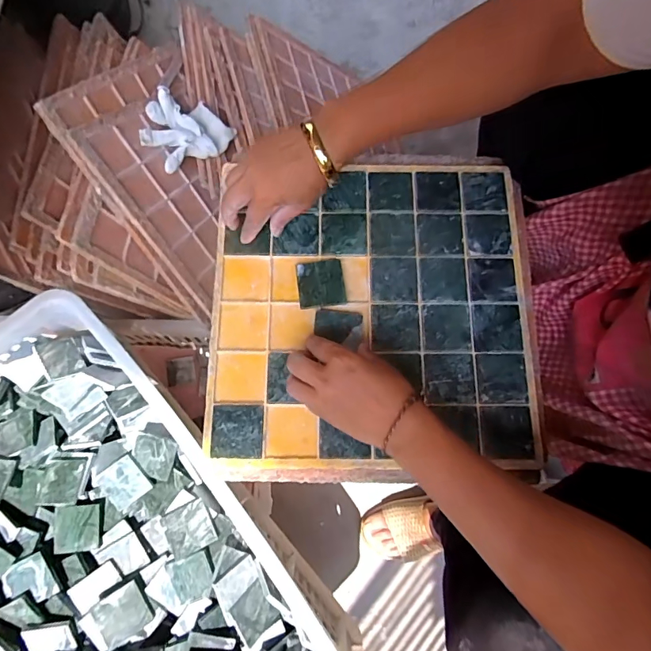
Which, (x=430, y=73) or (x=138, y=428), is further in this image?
(x=138, y=428)

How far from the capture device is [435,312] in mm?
457

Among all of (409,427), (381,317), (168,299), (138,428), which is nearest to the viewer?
(409,427)

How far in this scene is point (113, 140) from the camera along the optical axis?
53.2cm

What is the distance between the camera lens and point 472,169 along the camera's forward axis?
49.6cm

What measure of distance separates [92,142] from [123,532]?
0.45 m

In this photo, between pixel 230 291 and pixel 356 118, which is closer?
pixel 356 118

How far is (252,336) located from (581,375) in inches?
13.36

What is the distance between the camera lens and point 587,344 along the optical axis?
46.2 cm

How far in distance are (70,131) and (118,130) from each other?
6.3 cm

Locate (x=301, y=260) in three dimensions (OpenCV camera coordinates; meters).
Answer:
(-0.026, -0.069, 0.468)

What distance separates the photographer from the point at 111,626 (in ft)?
1.51

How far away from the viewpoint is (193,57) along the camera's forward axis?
661 mm

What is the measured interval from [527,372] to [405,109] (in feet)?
0.90

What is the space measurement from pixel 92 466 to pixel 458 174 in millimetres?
543

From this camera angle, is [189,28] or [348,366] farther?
[189,28]

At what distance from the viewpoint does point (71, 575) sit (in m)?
0.48

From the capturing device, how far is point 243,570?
0.49 meters

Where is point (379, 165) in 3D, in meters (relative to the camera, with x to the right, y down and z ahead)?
(0.061, -0.180, 0.495)

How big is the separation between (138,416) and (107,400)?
0.165ft

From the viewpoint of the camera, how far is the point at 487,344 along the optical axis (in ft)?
1.48

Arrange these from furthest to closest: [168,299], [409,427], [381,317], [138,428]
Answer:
[168,299] → [138,428] → [381,317] → [409,427]

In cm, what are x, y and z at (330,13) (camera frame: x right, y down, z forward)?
(1.2, -71.7, 101.5)
